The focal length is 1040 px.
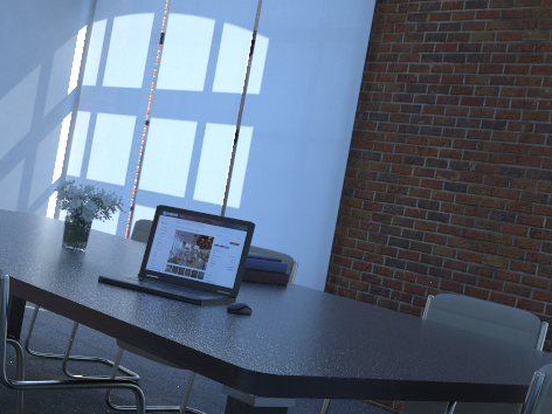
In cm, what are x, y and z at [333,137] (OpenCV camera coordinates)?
(39, -47, 710)

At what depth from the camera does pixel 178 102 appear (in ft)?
28.1

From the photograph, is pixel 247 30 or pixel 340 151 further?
pixel 247 30

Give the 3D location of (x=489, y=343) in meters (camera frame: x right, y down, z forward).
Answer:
(0.76, 0.48, 3.74)

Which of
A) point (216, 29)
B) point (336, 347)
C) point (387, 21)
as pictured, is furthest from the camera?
point (216, 29)

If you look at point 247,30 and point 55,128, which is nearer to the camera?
point 247,30

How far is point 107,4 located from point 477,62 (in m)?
4.47

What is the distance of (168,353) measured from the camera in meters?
2.44

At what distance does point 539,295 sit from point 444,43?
173 cm

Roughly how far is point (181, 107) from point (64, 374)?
3.28 m

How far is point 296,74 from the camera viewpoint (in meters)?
7.48

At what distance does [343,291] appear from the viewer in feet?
22.8

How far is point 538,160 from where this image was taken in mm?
5931

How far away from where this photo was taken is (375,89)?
274 inches

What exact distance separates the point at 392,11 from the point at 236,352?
4871 millimetres

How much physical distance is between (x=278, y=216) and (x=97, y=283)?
4.12 metres

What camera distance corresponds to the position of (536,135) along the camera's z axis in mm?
5964

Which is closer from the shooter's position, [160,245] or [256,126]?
[160,245]

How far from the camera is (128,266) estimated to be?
13.7 feet

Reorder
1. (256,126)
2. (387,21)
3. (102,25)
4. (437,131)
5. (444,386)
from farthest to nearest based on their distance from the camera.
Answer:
1. (102,25)
2. (256,126)
3. (387,21)
4. (437,131)
5. (444,386)

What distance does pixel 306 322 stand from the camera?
3.35m

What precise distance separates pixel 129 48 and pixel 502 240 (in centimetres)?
445

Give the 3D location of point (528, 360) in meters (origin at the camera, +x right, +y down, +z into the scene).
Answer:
(0.81, 0.50, 3.40)
